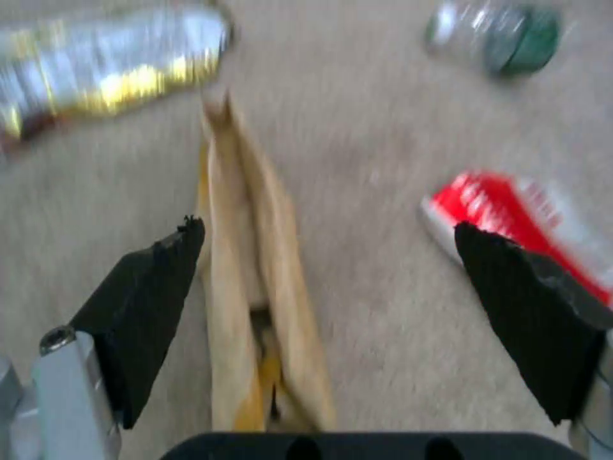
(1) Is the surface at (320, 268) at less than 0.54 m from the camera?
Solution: Yes
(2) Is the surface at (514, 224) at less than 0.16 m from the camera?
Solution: No
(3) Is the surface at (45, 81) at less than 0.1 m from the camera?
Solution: No
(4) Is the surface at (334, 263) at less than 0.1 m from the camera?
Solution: No
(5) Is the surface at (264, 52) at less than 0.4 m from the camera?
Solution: Yes
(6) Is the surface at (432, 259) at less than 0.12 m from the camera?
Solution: No
